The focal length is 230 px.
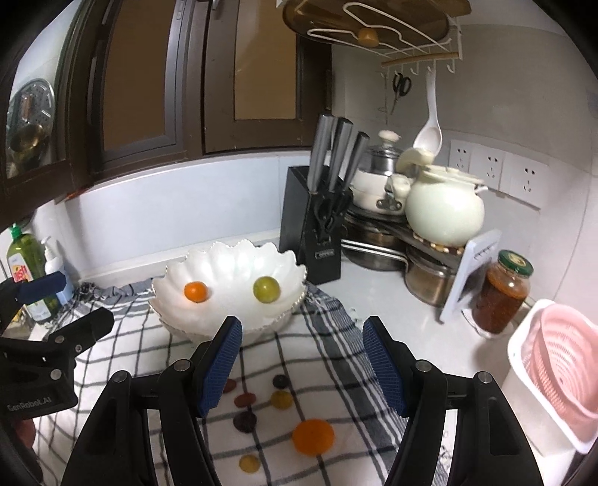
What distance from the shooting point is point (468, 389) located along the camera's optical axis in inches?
2.40

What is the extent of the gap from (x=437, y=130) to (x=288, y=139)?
379mm

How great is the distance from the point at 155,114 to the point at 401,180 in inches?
24.60

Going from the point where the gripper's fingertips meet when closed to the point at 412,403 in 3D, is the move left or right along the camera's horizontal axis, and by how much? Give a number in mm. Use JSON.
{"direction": "right", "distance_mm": 37}

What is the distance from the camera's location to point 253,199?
1.759 feet

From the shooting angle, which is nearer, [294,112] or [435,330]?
[435,330]

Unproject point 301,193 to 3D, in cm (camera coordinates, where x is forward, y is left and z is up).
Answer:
(39.2, 0.3, 11.3)

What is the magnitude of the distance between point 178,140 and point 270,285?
47.4cm

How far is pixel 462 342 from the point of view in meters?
0.32

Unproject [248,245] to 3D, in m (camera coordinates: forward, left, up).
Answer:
(0.502, 0.119, 0.026)

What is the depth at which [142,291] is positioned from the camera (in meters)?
0.44

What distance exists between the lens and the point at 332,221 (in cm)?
42.2

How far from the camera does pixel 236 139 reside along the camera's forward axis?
50.5 cm

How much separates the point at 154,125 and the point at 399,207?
0.66m

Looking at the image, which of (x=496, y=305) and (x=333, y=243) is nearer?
(x=496, y=305)

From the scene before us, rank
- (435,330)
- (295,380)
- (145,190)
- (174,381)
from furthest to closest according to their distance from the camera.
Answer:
(145,190), (435,330), (295,380), (174,381)

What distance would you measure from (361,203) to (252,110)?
367 millimetres

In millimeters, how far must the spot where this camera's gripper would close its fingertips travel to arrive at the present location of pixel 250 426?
182

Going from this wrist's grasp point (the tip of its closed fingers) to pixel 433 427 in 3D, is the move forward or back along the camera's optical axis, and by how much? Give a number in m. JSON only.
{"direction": "back", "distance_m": 0.083}

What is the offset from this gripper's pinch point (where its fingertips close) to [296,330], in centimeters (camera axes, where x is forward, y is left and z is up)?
(23.8, 1.1, -8.4)

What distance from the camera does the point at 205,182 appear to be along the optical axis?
465mm

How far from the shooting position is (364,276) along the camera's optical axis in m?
0.51

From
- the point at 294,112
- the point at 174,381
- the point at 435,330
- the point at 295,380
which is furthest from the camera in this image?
the point at 294,112

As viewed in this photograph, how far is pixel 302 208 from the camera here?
40.0cm

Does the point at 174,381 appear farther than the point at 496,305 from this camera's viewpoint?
No

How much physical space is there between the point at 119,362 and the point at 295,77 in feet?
2.55

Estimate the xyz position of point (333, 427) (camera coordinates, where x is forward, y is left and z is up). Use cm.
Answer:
(21.9, -3.7, -20.2)
